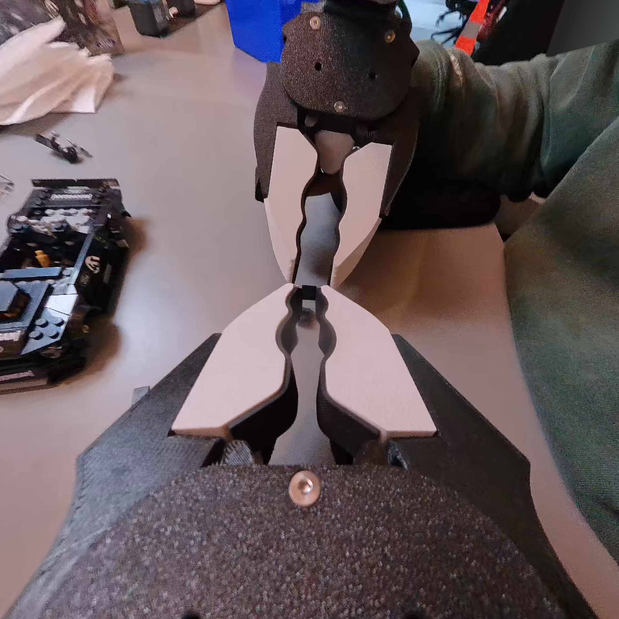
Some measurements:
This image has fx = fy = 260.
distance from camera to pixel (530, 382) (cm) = 18.6
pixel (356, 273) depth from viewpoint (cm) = 22.8
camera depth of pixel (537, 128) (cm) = 25.8
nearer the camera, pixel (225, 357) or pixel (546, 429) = pixel (225, 357)
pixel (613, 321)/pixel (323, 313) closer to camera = pixel (323, 313)
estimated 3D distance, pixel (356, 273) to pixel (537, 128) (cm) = 23.9
